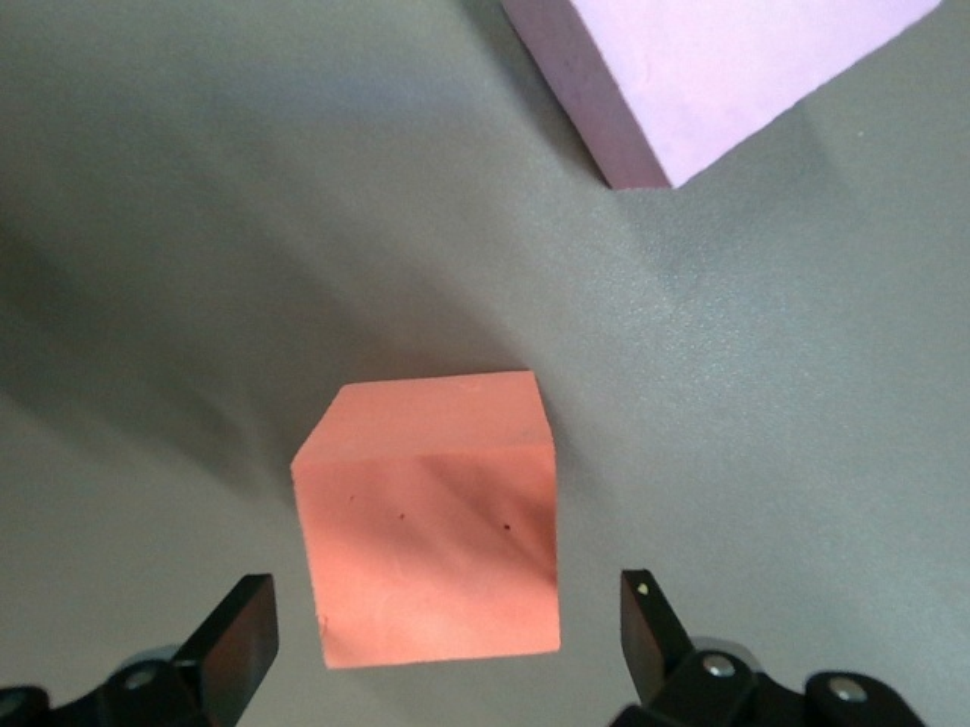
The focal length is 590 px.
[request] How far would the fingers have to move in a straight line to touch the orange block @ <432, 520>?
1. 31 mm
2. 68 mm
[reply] 1. 31 mm
